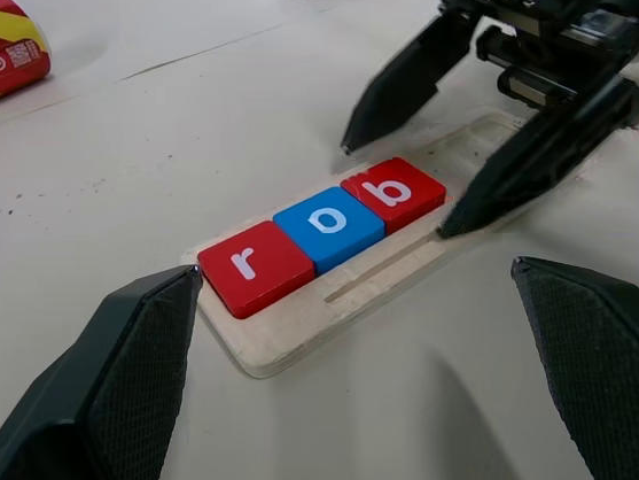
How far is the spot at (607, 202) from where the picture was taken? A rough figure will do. 17cm.
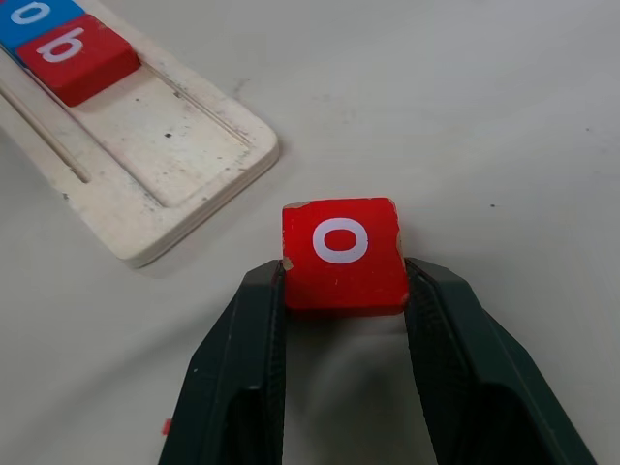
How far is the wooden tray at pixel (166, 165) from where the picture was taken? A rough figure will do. 12cm.
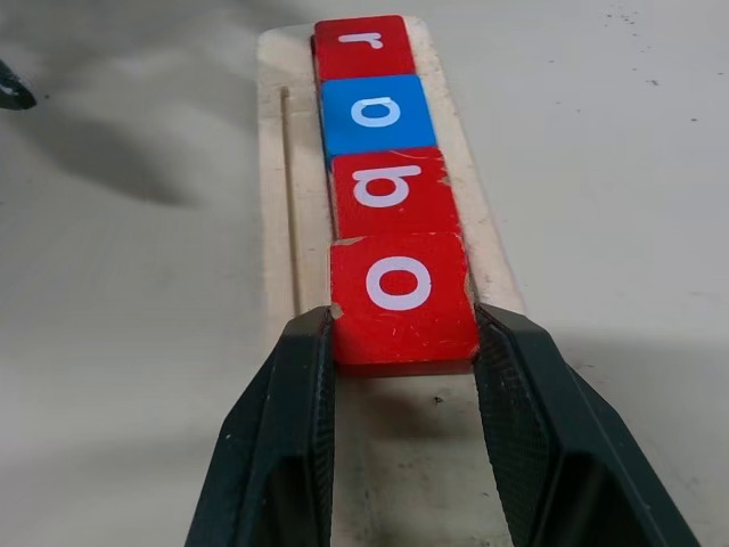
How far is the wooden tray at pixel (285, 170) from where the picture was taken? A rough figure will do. 13cm.
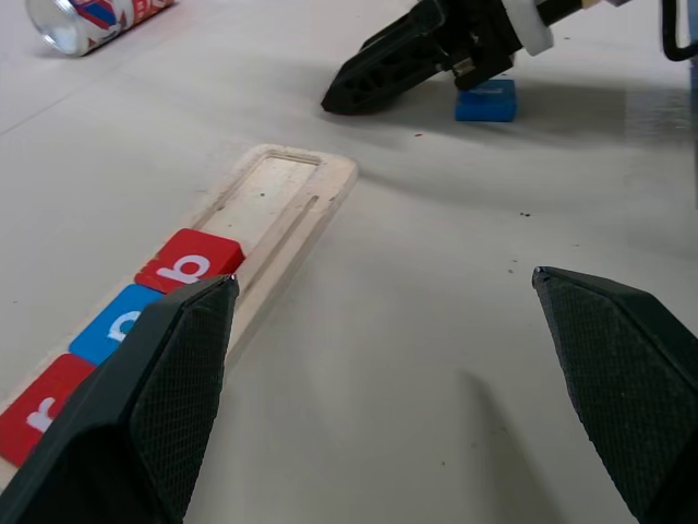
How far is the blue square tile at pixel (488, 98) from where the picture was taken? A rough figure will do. 22cm.
